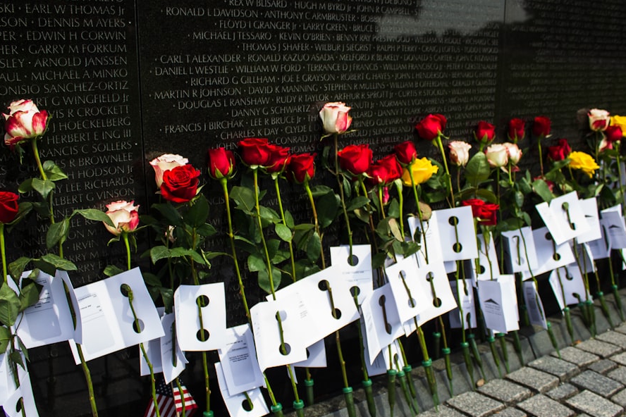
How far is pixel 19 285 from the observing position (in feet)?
6.90

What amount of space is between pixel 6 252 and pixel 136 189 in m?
0.48

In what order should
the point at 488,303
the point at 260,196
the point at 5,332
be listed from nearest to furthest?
1. the point at 5,332
2. the point at 260,196
3. the point at 488,303

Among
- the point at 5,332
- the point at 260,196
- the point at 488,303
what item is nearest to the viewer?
the point at 5,332

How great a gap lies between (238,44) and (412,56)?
3.12 ft

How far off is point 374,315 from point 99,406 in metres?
1.16

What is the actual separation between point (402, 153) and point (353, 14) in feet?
2.11

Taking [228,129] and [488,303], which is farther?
[488,303]

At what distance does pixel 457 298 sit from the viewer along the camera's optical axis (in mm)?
3231

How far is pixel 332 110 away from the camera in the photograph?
2.68 m

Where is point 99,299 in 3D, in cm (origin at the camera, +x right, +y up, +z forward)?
(-74, -32, 225)

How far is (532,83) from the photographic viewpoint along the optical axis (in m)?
3.66

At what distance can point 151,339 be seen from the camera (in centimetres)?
231

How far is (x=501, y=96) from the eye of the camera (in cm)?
352

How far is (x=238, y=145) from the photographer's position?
101 inches

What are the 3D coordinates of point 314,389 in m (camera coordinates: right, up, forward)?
(0.01, -0.83, 2.99)

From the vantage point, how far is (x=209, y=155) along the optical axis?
2.42 meters

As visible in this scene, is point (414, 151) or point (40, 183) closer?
point (40, 183)

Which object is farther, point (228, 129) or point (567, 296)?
point (567, 296)

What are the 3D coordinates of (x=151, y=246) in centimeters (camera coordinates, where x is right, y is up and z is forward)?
(-62, -15, 249)

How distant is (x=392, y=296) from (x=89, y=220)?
131cm

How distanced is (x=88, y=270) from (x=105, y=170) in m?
0.37

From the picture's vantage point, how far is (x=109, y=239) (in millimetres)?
2342
